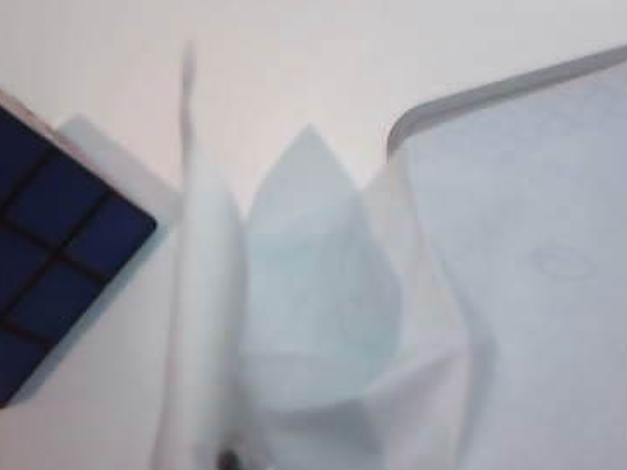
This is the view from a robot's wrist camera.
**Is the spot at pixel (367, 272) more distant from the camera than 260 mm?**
Nope

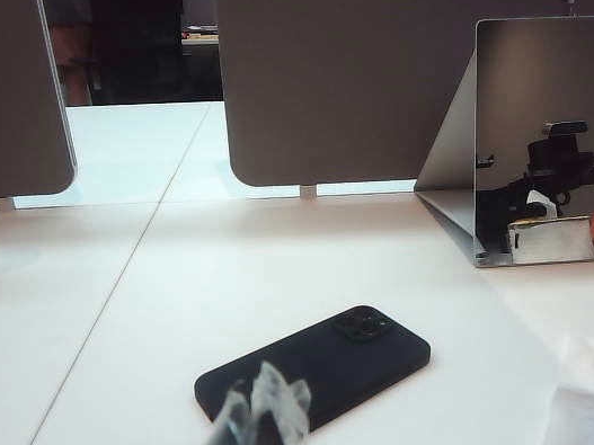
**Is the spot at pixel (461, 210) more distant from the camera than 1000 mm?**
Nope

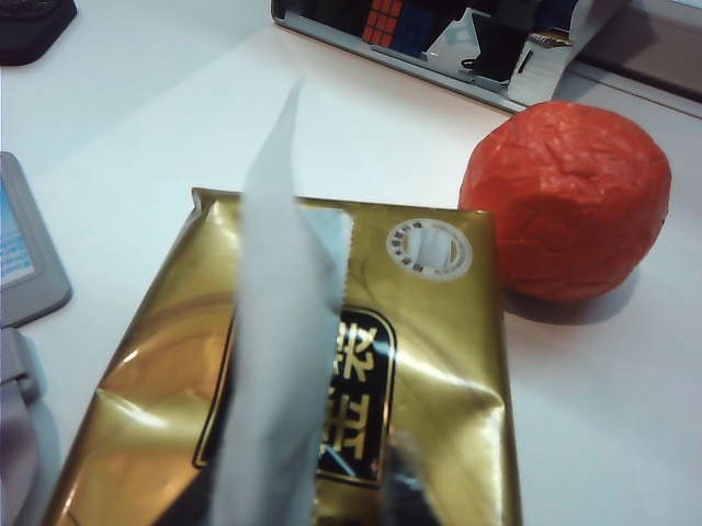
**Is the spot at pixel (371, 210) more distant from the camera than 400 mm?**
Nope

